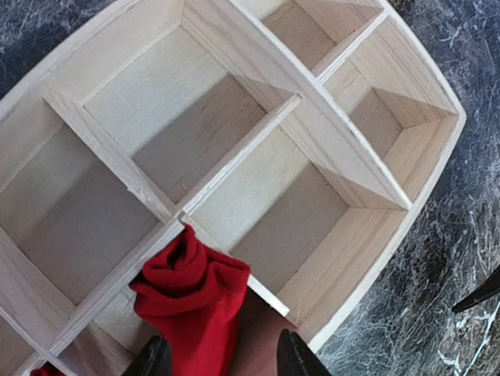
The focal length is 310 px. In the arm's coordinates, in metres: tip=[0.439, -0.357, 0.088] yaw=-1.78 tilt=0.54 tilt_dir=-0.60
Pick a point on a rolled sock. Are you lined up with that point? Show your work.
Rolled sock: pixel (190, 298)
Where the gripper would land: (209, 320)
Error right in the picture ≈ -0.007 m
Error up in the picture ≈ 0.011 m
Picture right, in the arm's axes = (cos(yaw), sin(yaw)) = (cos(-1.78), sin(-1.78)) = (-0.208, -0.978)
Picture up, in the arm's axes = (-sin(yaw), cos(yaw)) = (0.978, -0.208)
Move = error right * picture right + error up * picture up = -0.007 * (-0.208, -0.978) + 0.011 * (0.978, -0.208) = (0.012, 0.005) m
Target = tip + move = (0.439, -0.357) + (0.012, 0.005) = (0.451, -0.352) m
Length of the move = sqrt(0.012^2 + 0.005^2) = 0.013 m
Lined up (within 0.02 m)? 0.013 < 0.02, so yes
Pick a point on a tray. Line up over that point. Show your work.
Tray: pixel (333, 159)
Where the gripper would land: (209, 320)
Error right in the picture ≈ 0.069 m
Error up in the picture ≈ 0.068 m
Picture right, in the arm's axes = (cos(yaw), sin(yaw)) = (cos(-1.78), sin(-1.78)) = (-0.208, -0.978)
Picture up, in the arm's axes = (-sin(yaw), cos(yaw)) = (0.978, -0.208)
Move = error right * picture right + error up * picture up = 0.069 * (-0.208, -0.978) + 0.068 * (0.978, -0.208) = (0.052, -0.082) m
Target = tip + move = (0.439, -0.357) + (0.052, -0.082) = (0.491, -0.439) m
Length of the move = sqrt(0.052^2 + (-0.082)^2) = 0.097 m
Lined up before moving (within 0.02 m)? 0.097 >= 0.02, so no
